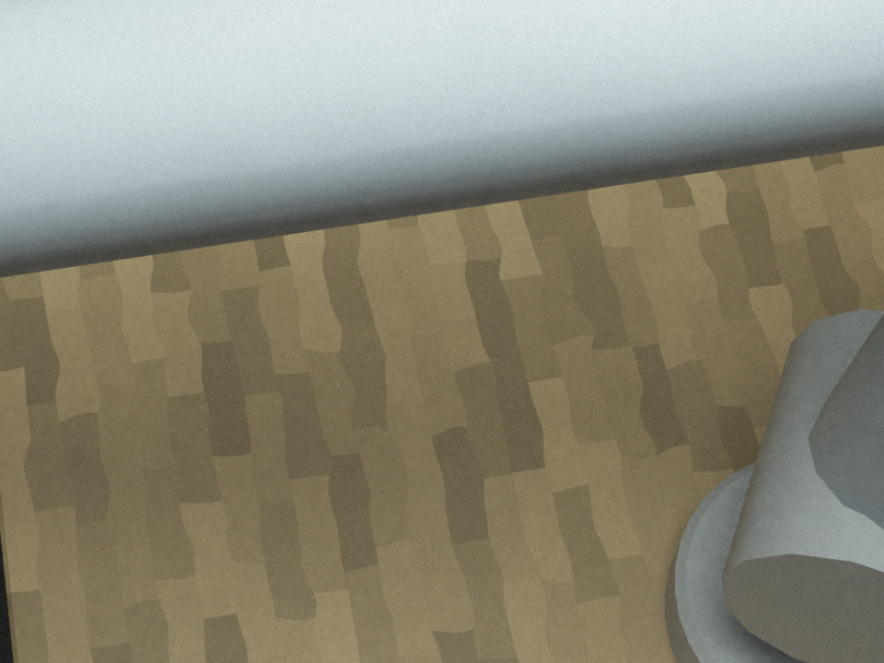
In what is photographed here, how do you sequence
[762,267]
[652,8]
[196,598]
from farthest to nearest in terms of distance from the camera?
[762,267] > [196,598] > [652,8]

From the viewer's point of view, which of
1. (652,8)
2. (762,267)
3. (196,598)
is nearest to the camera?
(652,8)

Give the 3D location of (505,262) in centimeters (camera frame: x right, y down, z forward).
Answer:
(2.9, -3.1, 101.6)

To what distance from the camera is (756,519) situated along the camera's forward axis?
0.802m

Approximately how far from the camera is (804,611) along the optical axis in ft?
2.669

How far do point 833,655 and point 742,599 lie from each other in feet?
0.148

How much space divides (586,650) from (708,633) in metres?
0.057

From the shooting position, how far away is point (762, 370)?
3.272ft

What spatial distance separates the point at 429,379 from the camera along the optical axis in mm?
984

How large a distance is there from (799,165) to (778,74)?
54.6 cm

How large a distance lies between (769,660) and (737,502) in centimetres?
7.0

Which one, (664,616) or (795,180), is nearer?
(664,616)

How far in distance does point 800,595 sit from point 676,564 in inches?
4.58

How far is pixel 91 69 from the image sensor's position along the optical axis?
1.753 ft

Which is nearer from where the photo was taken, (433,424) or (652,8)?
(652,8)

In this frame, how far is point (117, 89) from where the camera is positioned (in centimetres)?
53.3

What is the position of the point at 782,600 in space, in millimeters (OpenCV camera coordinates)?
(124, 98, 812)

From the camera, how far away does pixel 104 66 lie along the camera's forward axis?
1.751ft

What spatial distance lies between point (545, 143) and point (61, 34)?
121 millimetres

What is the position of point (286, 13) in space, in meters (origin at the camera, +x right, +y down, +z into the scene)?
(-0.037, -0.076, 0.529)

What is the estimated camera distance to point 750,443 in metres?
0.979

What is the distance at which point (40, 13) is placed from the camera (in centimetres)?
54.4

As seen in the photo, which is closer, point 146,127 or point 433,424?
point 146,127
